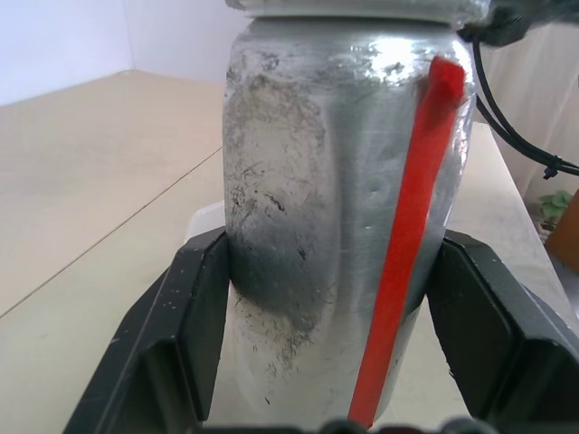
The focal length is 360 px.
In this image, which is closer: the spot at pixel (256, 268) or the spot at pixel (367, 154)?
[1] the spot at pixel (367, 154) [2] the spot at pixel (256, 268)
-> [1] the spot at pixel (367, 154)
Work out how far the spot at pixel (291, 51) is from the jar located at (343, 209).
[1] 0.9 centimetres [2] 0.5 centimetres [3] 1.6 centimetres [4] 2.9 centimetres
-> [4] 2.9 centimetres
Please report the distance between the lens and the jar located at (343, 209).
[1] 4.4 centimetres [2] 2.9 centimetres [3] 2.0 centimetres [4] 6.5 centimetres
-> [4] 6.5 centimetres
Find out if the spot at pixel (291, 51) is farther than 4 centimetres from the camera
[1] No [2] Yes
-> [2] Yes
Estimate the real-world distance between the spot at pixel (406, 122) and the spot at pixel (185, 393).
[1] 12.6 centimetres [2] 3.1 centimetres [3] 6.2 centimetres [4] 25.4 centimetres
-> [3] 6.2 centimetres
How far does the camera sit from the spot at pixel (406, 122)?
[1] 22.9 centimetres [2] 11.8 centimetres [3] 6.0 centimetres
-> [3] 6.0 centimetres
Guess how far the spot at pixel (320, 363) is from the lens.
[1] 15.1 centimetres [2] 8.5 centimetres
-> [2] 8.5 centimetres
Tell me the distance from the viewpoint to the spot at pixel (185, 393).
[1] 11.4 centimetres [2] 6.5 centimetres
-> [2] 6.5 centimetres
